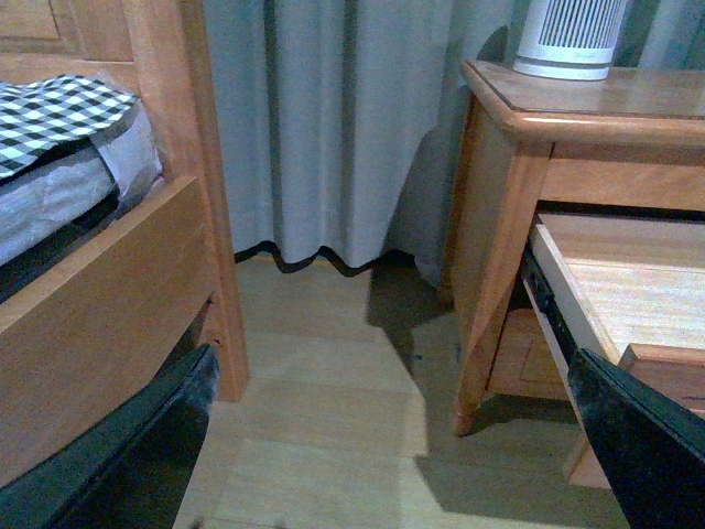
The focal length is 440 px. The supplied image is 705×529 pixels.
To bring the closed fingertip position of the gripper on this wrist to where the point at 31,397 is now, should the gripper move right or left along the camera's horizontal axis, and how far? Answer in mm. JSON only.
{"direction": "left", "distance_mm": 217}

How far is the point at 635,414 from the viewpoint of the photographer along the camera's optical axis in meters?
0.079

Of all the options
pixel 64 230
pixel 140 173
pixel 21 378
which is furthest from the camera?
pixel 140 173

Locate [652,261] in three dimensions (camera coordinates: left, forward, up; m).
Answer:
(-0.283, 0.411, 0.009)

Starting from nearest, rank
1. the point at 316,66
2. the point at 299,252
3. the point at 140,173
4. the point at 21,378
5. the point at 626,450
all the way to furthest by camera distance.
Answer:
the point at 626,450, the point at 21,378, the point at 140,173, the point at 316,66, the point at 299,252

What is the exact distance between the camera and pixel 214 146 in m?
0.532

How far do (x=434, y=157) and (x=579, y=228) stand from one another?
1.555ft

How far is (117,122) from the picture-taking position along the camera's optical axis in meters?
0.384

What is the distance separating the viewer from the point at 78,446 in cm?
6.7

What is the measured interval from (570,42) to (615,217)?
0.263 metres

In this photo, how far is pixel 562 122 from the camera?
0.399m

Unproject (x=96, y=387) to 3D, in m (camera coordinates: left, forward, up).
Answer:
(0.204, 0.348, -0.093)

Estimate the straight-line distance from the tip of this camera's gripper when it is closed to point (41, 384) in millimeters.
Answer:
291

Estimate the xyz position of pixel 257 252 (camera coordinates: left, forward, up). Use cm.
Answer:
(24.8, 115.0, 4.7)

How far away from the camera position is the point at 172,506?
3.23 inches

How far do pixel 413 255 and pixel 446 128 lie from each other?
12.08 inches

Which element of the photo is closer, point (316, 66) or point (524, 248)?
point (524, 248)

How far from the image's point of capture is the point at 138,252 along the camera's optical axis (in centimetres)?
39.5

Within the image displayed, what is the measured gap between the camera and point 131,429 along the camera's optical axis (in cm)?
7.1

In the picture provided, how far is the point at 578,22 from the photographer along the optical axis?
0.556m

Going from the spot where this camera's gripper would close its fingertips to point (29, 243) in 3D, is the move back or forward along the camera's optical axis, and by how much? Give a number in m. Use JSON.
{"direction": "forward", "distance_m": 0.208}

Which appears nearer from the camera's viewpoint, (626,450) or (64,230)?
(626,450)

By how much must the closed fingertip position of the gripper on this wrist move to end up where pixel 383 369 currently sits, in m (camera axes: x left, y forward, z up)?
(-0.048, 0.684, -0.155)

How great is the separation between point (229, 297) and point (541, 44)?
55.0 centimetres

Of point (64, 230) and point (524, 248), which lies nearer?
point (64, 230)

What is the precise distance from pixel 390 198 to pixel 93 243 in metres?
0.680

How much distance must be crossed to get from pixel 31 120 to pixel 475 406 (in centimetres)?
59.0
